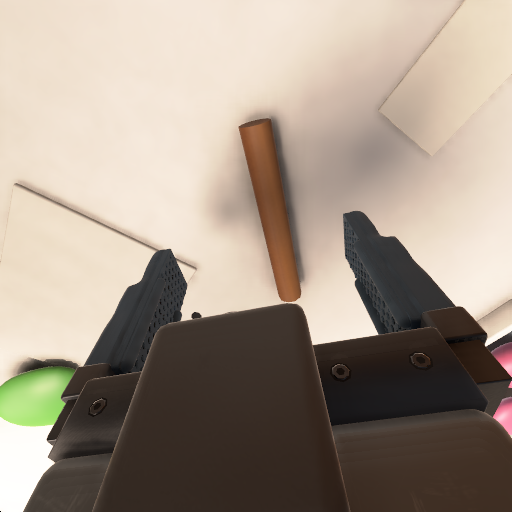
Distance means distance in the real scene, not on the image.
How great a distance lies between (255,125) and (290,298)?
136 mm

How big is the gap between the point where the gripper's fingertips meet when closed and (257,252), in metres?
0.072

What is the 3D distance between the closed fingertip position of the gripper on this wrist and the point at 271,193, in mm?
46

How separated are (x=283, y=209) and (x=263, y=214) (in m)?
0.014

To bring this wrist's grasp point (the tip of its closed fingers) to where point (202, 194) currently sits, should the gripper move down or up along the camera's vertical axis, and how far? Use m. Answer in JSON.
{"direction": "up", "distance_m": 0.042}

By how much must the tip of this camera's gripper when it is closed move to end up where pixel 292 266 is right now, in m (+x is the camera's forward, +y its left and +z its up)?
(0.060, -0.027, -0.010)

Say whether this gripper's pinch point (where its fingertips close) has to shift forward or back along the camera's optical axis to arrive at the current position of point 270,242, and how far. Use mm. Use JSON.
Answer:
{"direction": "forward", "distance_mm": 47}

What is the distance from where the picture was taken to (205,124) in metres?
0.176

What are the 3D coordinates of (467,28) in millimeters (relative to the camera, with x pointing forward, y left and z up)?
(150, -114, 122)

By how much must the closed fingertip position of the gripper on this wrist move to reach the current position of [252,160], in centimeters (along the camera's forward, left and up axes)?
(1.3, 0.4, 5.6)

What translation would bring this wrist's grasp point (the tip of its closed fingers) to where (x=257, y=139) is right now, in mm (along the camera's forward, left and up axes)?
(5, 1, 66)

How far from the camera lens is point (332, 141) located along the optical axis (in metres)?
0.183

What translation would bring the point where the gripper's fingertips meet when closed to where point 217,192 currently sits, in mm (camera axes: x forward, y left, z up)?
(43, 30, 44)

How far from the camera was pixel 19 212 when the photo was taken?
0.203 meters

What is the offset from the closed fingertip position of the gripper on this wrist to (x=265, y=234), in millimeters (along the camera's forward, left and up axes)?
(46, -5, 13)

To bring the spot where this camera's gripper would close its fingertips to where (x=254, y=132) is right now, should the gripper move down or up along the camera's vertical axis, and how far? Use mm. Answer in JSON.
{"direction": "up", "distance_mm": 69}

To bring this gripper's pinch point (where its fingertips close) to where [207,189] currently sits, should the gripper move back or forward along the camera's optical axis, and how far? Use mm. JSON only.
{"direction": "forward", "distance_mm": 42}

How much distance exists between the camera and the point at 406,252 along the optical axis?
10.9 cm

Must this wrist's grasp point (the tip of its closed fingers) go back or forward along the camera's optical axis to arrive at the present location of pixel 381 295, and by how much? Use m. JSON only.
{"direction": "back", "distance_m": 0.060}

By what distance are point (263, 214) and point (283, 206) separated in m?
0.015
